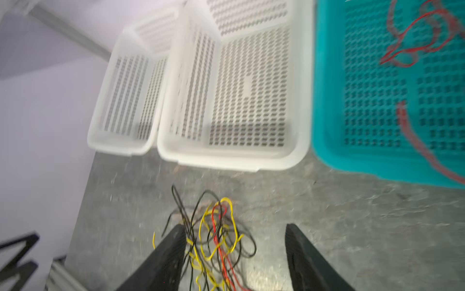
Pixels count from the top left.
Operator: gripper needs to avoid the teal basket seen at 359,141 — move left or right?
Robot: Left.
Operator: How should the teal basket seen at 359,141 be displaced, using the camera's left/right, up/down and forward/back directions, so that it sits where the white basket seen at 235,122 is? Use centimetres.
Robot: Left: 19.7 cm / up: 3.7 cm / forward: 9.8 cm.
